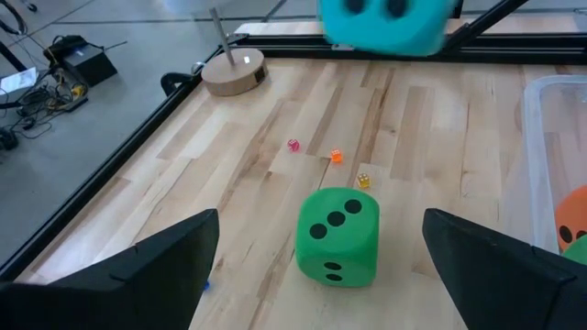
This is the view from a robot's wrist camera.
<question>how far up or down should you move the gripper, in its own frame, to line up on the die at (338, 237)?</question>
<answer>down 0.098 m</answer>
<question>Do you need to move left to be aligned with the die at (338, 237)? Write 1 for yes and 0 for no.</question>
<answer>0</answer>
